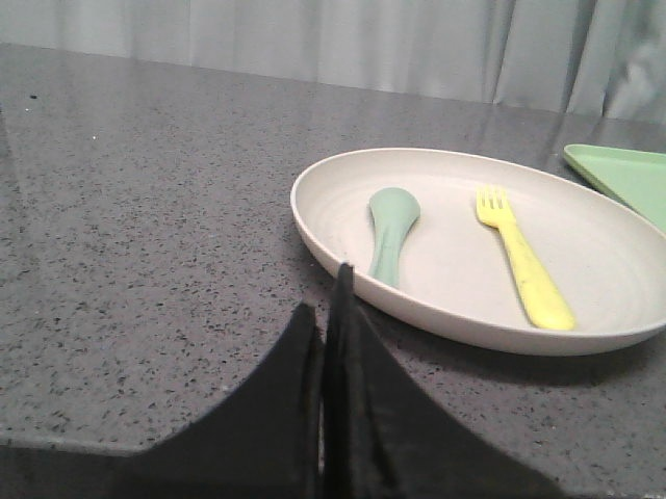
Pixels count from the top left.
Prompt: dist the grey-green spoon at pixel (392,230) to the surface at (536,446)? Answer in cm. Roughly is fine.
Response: Straight line: 15 cm.

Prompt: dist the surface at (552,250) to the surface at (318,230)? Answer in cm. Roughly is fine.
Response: Straight line: 15 cm.

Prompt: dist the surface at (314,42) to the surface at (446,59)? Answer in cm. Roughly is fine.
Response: Straight line: 19 cm.

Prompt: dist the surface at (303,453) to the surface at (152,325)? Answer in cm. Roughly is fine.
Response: Straight line: 18 cm.

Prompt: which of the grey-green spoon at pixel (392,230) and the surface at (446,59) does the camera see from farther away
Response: The surface at (446,59).

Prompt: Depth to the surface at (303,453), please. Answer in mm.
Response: The surface at (303,453) sits about 68 mm away.

